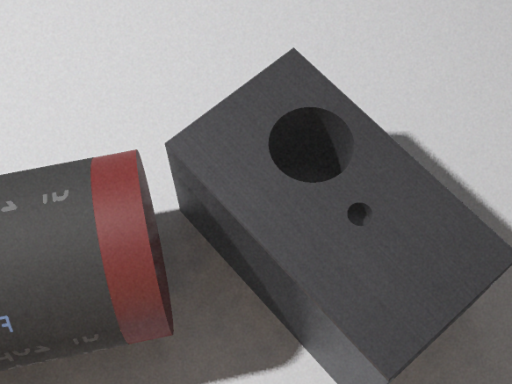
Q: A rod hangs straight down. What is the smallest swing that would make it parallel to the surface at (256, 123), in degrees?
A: 90
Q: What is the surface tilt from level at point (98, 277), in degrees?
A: 37
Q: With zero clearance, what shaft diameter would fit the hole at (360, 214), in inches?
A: 0.3
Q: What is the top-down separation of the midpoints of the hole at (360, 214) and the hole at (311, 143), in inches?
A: 1.1
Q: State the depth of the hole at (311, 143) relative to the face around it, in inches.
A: 1.3
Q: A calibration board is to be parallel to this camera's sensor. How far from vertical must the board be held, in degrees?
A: 65
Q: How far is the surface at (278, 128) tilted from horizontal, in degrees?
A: 90
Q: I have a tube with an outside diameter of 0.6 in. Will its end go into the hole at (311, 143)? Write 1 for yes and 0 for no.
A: 1
